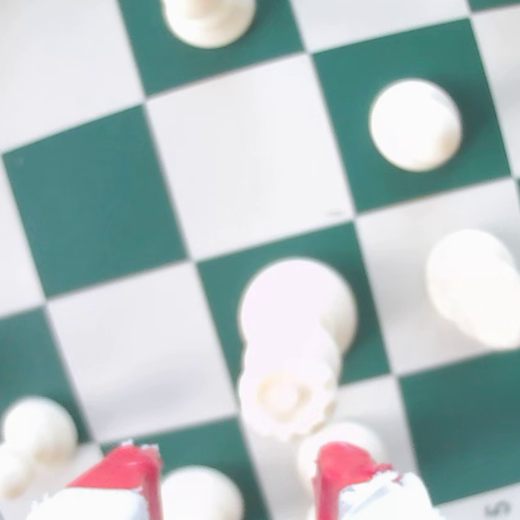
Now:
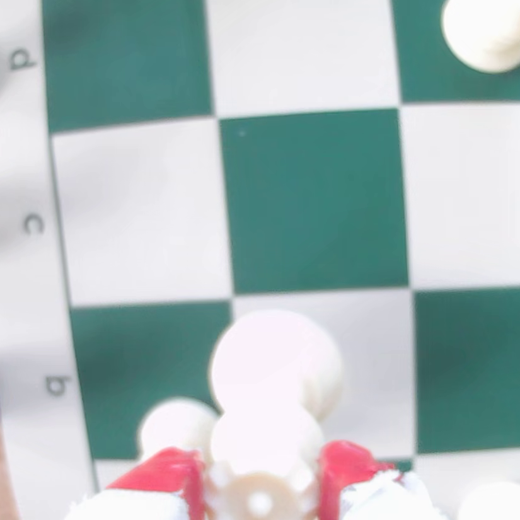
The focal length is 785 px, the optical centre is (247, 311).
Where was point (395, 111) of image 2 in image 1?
[141, 106]
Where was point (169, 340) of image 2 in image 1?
[5, 349]
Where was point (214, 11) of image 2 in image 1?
out of view
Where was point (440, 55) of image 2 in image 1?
[170, 45]
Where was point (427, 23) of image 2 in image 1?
[153, 20]
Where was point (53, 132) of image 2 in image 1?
out of view
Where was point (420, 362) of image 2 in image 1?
[219, 324]
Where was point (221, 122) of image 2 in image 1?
[3, 156]
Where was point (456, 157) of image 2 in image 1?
[204, 132]
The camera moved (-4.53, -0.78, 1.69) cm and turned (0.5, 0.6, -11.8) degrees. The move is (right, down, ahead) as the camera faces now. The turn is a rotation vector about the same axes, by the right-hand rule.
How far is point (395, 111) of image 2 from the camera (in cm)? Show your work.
Match in image 1: (141, 106)
Lens distortion: too large to triangulate
Depth by eye ~ 15.1 cm
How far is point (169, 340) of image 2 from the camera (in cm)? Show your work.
Match in image 1: (5, 349)
Lens distortion: too large to triangulate
Depth by eye ~ 16.9 cm
